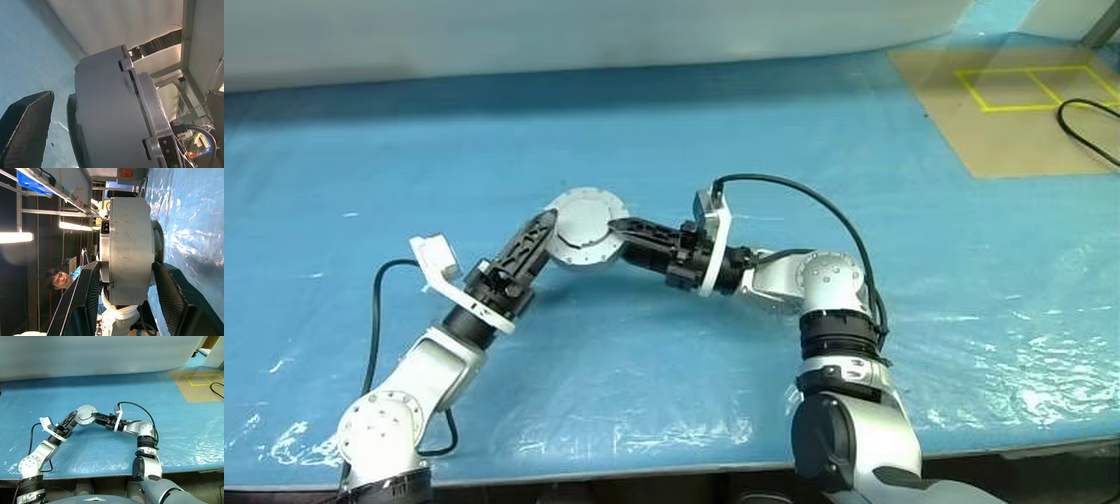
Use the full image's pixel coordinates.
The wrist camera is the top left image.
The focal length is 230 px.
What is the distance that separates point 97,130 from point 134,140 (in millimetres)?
15

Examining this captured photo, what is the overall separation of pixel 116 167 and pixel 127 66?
0.043 metres

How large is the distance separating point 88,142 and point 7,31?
0.283 meters

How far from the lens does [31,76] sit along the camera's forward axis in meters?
0.330

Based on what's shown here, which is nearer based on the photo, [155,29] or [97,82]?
[97,82]

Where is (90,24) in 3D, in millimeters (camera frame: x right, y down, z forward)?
(-84, -227, 835)

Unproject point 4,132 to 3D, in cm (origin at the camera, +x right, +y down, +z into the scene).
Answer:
(-3.3, 1.5, 6.7)

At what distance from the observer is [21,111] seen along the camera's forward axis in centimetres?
7.5

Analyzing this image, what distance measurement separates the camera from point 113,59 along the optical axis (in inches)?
4.18

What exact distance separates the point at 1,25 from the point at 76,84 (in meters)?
0.258

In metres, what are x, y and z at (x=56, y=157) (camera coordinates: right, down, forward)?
(-0.075, 0.099, 0.298)

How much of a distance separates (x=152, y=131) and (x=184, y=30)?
0.808 metres

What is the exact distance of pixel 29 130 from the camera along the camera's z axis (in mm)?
78

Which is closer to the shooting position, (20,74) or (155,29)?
(20,74)

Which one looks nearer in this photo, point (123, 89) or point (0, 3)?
point (123, 89)

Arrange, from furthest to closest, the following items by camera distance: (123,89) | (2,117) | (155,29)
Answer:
1. (155,29)
2. (123,89)
3. (2,117)

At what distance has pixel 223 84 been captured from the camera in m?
0.742

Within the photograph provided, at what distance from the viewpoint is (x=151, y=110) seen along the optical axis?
10.2cm

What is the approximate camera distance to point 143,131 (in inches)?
3.36

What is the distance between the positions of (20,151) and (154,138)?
4.7 cm

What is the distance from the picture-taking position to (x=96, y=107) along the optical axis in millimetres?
93

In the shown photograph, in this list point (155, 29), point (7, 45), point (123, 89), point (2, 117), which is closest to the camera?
point (2, 117)

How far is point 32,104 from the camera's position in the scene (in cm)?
8.2
